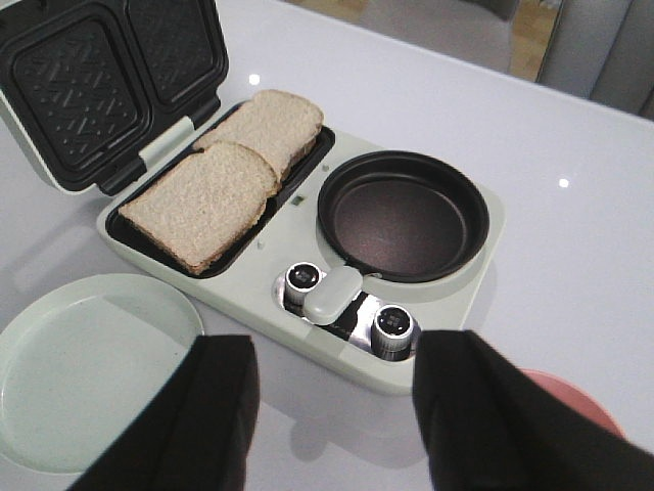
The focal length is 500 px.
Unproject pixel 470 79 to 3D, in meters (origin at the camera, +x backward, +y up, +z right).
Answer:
(-0.774, 0.236, 0.224)

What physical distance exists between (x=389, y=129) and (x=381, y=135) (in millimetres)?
18

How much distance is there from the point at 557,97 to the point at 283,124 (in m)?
0.439

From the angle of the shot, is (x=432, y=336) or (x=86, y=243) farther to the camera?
(x=86, y=243)

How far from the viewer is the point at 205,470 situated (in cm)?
7.6

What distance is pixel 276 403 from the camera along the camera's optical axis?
1.426 feet

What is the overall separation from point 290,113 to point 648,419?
1.505ft

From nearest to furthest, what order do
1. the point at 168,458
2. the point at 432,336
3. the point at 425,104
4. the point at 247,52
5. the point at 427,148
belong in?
the point at 168,458, the point at 432,336, the point at 427,148, the point at 425,104, the point at 247,52

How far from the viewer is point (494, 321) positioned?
49.5cm

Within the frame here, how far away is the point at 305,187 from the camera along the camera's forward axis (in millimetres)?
524

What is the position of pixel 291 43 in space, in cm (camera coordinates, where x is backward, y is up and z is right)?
(-82.5, 31.0, -5.3)

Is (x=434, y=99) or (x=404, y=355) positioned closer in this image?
(x=404, y=355)

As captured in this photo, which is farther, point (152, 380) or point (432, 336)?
point (152, 380)

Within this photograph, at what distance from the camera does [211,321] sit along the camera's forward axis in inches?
19.06

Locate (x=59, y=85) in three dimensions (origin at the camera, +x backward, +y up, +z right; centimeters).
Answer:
(-43.2, 12.6, -22.5)

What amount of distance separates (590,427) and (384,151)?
0.473 metres

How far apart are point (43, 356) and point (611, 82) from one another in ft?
3.918

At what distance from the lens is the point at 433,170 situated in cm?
52.7

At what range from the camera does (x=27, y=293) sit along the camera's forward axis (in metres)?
0.497

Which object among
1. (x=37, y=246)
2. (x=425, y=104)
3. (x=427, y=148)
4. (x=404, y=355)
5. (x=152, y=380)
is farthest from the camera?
(x=425, y=104)

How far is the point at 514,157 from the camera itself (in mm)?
661

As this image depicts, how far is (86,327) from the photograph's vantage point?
18.48 inches

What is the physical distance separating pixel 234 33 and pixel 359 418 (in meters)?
0.662
